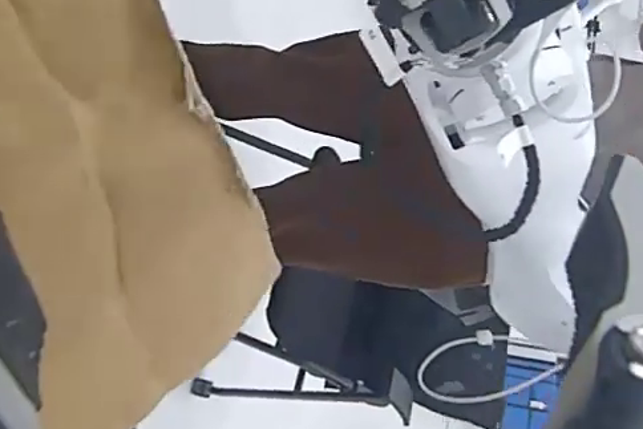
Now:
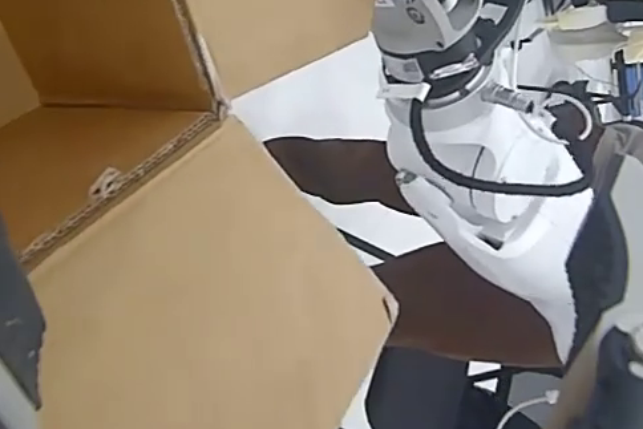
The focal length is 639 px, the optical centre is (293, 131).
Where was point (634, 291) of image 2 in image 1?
on the gripper
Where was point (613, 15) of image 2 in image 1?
out of view
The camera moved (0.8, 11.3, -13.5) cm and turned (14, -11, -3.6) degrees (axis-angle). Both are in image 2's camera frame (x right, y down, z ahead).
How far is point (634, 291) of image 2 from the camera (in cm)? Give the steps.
Match in image 1: it moves with the camera, so can't triangulate
Depth by eye ~ 9.2 cm
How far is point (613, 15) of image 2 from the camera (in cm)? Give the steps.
Match in image 1: out of view, so can't triangulate
Depth by eye ~ 291.3 cm
